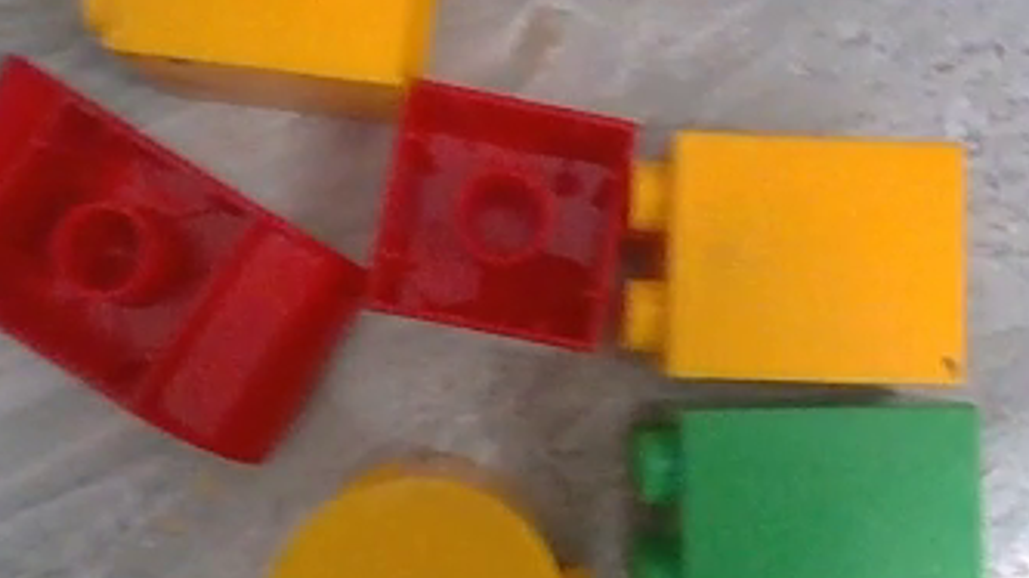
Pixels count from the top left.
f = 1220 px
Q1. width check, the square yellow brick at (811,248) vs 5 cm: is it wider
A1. no

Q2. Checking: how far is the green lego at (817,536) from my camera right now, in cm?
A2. 15.2 cm

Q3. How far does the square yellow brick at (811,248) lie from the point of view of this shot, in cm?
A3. 15.6 cm

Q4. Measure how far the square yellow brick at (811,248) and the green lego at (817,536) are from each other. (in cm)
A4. 3.6 cm

